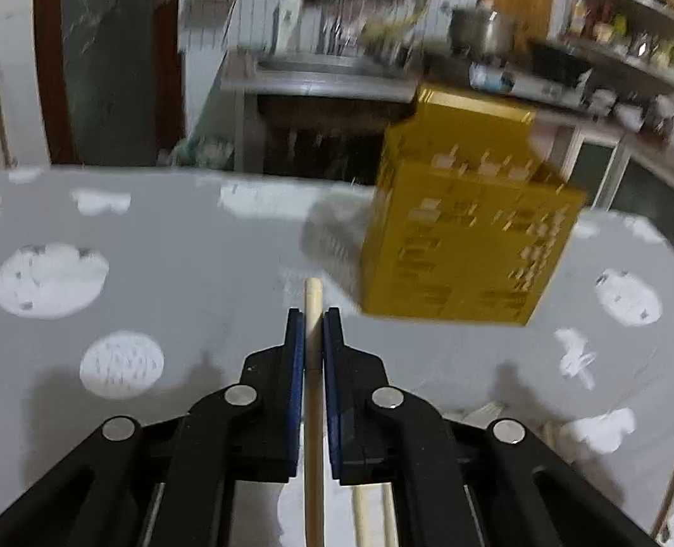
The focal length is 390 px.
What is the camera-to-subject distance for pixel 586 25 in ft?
4.392

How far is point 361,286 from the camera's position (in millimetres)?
331

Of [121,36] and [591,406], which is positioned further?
[121,36]

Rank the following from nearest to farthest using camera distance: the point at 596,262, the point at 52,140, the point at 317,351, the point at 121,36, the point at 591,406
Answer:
1. the point at 317,351
2. the point at 591,406
3. the point at 596,262
4. the point at 121,36
5. the point at 52,140

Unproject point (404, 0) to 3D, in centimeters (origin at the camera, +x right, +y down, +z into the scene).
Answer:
(27.9, -103.8, 122.6)

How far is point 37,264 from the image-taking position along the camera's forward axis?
0.923 ft

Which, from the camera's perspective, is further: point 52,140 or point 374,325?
point 52,140

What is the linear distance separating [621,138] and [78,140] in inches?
90.14

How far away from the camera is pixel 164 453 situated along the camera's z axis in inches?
2.62

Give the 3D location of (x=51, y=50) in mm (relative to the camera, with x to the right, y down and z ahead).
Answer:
(-1126, -847, 1045)

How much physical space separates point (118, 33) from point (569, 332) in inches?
63.64

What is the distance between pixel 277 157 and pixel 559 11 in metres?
1.567

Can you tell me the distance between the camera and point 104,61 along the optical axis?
1159 millimetres

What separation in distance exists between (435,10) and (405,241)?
4.831ft

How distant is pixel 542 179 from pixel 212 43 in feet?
4.464

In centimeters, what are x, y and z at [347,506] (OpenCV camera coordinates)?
(0.7, 13.1, 19.1)

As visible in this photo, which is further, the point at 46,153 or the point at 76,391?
the point at 46,153

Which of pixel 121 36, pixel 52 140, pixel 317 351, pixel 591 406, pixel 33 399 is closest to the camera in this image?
pixel 317 351

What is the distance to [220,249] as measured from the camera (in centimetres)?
34.3

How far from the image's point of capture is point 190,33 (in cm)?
117.3

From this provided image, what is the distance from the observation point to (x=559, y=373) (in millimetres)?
279

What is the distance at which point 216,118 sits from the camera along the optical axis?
1.416m

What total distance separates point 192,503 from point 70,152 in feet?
5.931
